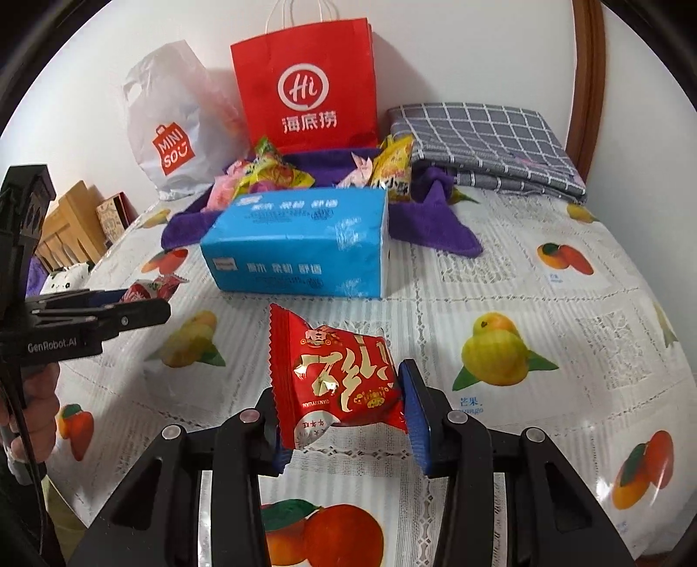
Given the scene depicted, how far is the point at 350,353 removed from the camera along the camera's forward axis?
10.1 centimetres

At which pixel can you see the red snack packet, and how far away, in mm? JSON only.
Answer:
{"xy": [340, 380], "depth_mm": 92}

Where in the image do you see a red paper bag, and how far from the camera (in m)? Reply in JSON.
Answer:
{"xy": [305, 87], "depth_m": 0.329}

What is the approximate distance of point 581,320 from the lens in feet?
0.570

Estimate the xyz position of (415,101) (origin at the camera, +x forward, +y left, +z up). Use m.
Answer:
(0.422, -0.124, 0.388)

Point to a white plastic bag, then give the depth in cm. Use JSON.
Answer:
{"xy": [170, 127], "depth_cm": 33.1}

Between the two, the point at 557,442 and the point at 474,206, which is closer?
the point at 557,442

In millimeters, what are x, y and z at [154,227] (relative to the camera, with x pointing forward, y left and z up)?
(368, 350, 123)

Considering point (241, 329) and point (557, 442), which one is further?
point (241, 329)

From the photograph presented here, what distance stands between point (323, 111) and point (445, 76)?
10.36 inches

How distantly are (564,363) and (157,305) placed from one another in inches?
11.49

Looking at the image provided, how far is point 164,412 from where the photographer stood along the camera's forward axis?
14.9 cm

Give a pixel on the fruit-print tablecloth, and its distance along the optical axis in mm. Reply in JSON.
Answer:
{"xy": [545, 305], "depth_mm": 191}

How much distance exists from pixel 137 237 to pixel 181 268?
203mm

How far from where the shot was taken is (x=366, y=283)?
0.204 metres

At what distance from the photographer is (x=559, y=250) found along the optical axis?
24.1 cm

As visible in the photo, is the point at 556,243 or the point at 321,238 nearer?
the point at 321,238

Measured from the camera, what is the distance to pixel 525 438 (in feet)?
0.198

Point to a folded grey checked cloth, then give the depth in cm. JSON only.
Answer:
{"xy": [484, 144], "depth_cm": 35.3}

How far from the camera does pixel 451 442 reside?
69mm

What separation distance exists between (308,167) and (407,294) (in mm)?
318

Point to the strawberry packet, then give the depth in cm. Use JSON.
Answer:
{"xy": [150, 290], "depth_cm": 15.7}

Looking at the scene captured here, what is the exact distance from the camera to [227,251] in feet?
0.662
